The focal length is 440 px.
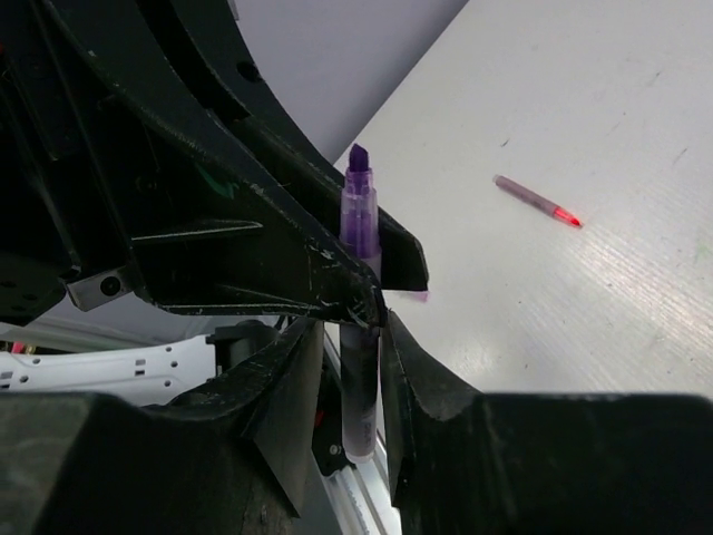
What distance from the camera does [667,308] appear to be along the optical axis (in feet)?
1.097

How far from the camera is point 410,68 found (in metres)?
0.645

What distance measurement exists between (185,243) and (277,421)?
7.7cm

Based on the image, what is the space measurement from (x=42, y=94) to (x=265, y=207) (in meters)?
0.067

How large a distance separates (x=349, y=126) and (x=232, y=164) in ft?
1.915

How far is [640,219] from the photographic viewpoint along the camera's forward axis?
36.7 cm

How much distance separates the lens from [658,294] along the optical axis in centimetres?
34.1

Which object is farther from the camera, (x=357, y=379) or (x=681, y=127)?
(x=681, y=127)

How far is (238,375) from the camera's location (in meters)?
0.089

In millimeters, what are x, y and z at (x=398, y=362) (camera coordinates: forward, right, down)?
(98, 7, 22)

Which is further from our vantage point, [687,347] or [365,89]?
[365,89]

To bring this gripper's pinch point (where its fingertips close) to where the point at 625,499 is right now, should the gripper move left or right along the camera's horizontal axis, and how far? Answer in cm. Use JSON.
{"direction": "right", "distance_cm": 2.3}

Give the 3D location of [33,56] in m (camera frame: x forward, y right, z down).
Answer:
(0.110, -0.084, -0.053)

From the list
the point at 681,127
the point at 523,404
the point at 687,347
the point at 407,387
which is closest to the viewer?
the point at 523,404

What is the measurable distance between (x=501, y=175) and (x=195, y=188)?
398 mm

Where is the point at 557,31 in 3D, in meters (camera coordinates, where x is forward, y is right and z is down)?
(0.482, 0.214, -0.260)

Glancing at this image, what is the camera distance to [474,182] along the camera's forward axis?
1.606 ft

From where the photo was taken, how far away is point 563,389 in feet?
1.190

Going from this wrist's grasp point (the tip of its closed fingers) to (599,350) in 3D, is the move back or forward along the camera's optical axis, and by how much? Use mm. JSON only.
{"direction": "forward", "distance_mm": 206}

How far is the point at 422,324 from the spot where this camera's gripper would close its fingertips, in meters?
0.334

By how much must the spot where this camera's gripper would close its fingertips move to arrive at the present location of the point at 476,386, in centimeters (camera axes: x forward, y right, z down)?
(26.3, 11.0, 9.6)

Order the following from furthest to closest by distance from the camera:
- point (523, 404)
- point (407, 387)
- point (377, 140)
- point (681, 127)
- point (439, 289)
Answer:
point (377, 140), point (439, 289), point (681, 127), point (407, 387), point (523, 404)

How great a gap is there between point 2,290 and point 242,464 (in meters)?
0.137

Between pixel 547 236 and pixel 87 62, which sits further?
pixel 547 236

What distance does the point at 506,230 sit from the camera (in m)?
0.445

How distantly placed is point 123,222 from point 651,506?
0.434 ft

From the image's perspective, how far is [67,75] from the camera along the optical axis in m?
0.110
